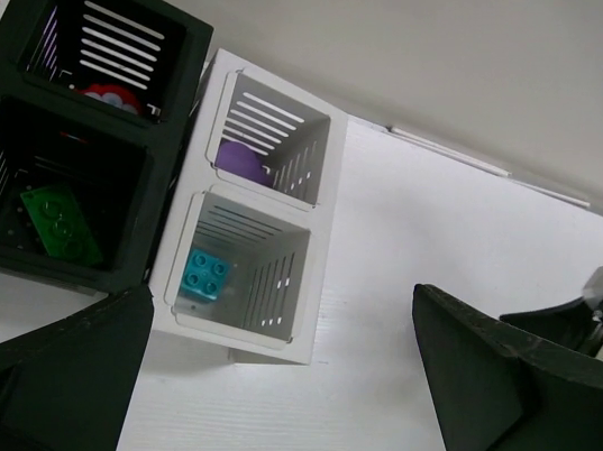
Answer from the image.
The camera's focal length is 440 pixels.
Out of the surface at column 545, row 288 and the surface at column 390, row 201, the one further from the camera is the surface at column 545, row 288.
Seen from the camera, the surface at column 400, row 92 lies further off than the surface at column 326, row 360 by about 9.7 centimeters.
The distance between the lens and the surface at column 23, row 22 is 23.9 centimeters.
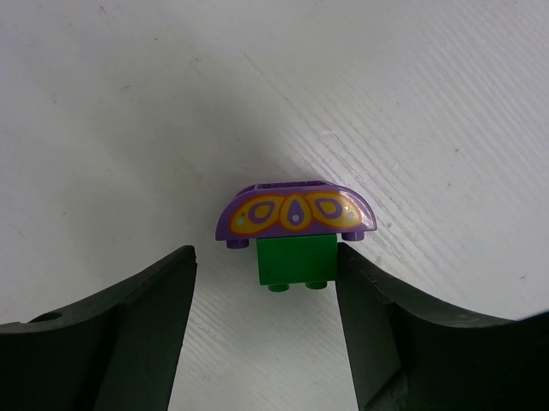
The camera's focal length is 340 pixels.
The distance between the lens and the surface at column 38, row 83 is 14.8 centimeters.
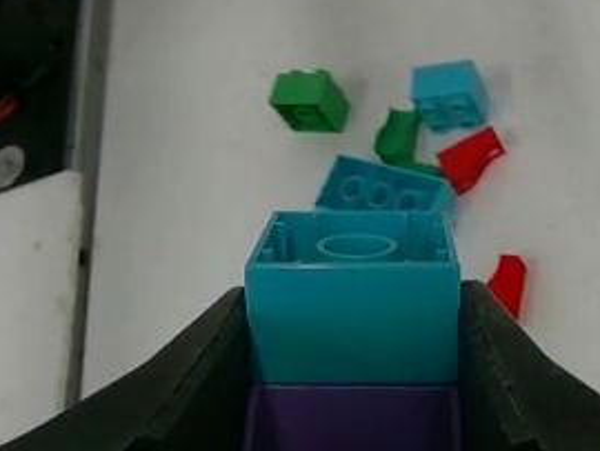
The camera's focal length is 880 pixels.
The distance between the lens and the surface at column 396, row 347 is 13.4 centimeters.
